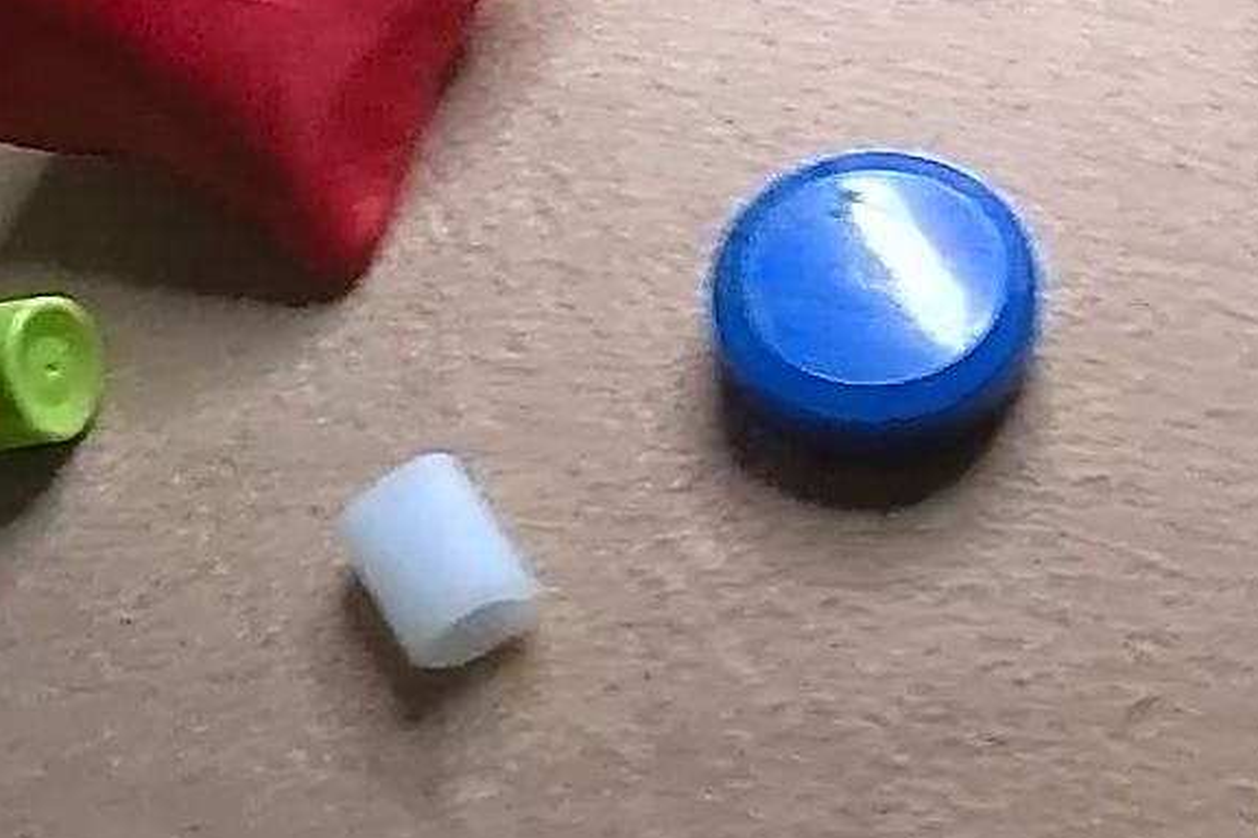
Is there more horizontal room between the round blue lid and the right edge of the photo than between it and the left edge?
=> No
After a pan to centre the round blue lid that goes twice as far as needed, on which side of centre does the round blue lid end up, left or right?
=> Left
